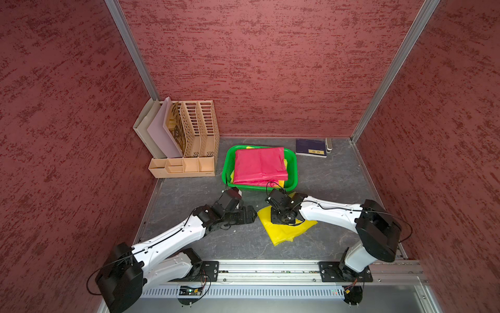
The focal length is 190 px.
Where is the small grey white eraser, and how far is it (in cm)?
(327, 150), 114.3 cm
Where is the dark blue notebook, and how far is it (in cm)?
(308, 148), 116.0 cm
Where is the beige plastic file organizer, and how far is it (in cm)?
(198, 159), 100.5 cm
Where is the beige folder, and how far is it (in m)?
(141, 127), 0.855 m
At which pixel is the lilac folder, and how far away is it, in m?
(159, 131), 0.919 m
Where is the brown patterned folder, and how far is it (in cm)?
(175, 124), 101.4 cm
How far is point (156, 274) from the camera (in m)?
0.506
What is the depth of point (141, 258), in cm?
42.6
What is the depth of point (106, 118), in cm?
70.5
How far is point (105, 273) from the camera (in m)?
0.424
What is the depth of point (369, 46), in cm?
83.5
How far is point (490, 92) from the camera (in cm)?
54.7
